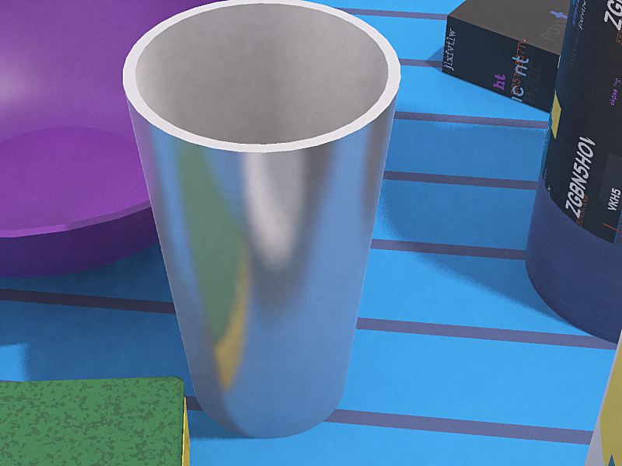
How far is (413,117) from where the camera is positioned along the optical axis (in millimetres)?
459

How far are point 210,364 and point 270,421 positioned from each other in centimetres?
2.7

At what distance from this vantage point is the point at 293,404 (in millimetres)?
326

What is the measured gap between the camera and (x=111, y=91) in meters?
0.452

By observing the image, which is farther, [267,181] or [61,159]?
[61,159]

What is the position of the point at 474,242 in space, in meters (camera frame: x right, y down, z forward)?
(0.058, 0.003, 0.402)

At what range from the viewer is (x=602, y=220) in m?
0.341

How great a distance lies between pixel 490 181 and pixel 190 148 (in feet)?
0.644

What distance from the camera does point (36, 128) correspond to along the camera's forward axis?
1.456 ft

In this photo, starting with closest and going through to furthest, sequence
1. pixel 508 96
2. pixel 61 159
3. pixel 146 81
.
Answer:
pixel 146 81
pixel 61 159
pixel 508 96

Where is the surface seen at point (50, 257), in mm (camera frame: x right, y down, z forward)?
(-77, 7, 337)

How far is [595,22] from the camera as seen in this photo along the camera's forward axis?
1.022 feet

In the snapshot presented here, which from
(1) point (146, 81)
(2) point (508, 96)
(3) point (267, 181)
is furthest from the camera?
(2) point (508, 96)

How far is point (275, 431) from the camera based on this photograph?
334 millimetres

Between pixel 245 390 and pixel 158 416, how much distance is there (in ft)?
0.092

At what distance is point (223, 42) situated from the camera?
305mm

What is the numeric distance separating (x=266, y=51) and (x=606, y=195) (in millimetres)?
110

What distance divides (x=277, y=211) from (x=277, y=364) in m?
0.060

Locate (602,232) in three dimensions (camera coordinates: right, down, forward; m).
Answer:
(0.088, 0.000, 0.343)

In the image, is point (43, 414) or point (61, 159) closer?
point (43, 414)

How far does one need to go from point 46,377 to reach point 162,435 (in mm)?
71

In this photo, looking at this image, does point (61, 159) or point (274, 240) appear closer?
point (274, 240)

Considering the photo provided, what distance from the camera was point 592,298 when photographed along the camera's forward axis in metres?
0.360
